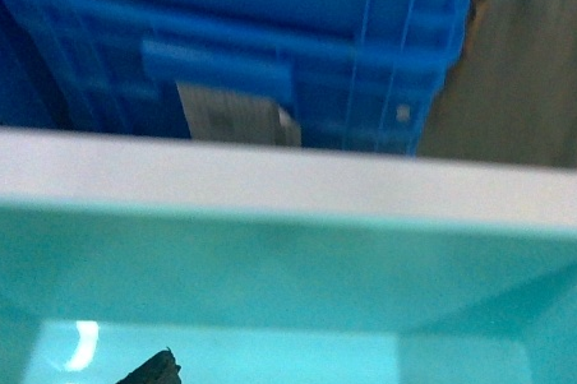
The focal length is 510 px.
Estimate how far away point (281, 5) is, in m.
0.318
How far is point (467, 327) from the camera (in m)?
0.273
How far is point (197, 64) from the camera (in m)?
0.349
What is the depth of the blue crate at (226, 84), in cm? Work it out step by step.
Real size ≈ 28.0 cm
Edges: (43, 54), (425, 117)
Size in the image = √((425 − 43)² + (117 − 54)²) = 387 px
Depth = focal length × real size / size in the image = 510 × 28.0 / 387 = 36.9 cm
